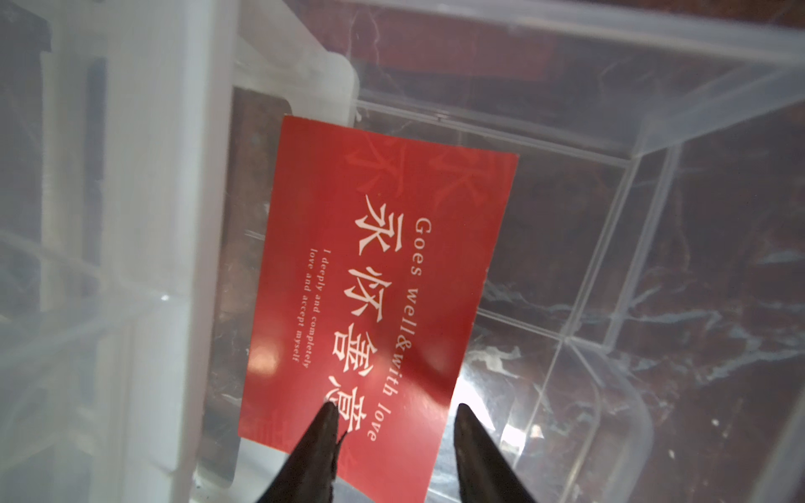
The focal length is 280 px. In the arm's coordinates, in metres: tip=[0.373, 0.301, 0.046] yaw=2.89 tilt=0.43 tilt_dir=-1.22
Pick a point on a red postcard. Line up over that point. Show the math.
Red postcard: pixel (378, 283)
Where the gripper would land: (405, 387)
Offset right in the picture ≈ -0.012 m
Offset up in the picture ≈ 0.037 m
Picture right, in the arm's axes = (cos(yaw), sin(yaw)) = (cos(2.89), sin(2.89)) = (-0.969, 0.249)
Picture up, in the arm's axes = (-sin(yaw), cos(yaw)) = (-0.249, -0.969)
Move = offset right × picture right + offset up × picture up = -0.012 × (-0.969, 0.249) + 0.037 × (-0.249, -0.969) = (0.002, -0.039) m
New position = tip + move = (0.373, 0.301) + (0.002, -0.039) = (0.375, 0.262) m
Distance to move = √(0.002² + (-0.039)²) = 0.039 m
Lined up before the move (within 0.02 m)? 0.039 ≥ 0.02, so no
